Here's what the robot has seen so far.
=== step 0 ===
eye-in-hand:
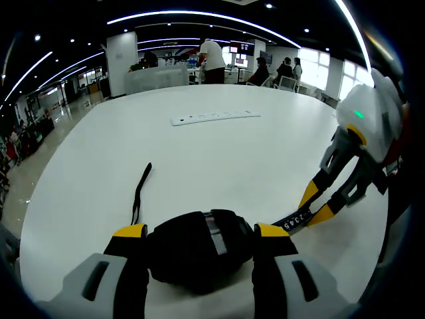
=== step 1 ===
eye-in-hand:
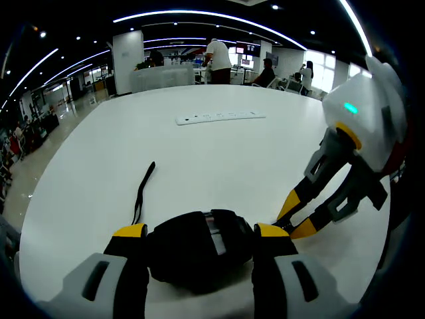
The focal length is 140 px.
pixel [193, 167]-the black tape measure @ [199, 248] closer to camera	The black tape measure @ [199, 248]
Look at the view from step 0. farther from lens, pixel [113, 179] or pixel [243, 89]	Pixel [243, 89]
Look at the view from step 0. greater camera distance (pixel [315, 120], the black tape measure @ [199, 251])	Pixel [315, 120]
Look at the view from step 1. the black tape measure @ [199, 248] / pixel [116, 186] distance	18.6 centimeters
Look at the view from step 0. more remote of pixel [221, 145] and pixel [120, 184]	Pixel [221, 145]
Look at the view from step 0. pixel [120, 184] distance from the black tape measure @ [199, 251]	18.7 centimeters
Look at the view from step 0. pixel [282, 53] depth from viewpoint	413.0 centimeters
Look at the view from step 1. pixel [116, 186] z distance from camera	19.4 centimeters
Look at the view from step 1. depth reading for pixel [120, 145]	28.3 centimeters
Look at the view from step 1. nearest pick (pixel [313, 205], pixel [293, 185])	Pixel [313, 205]
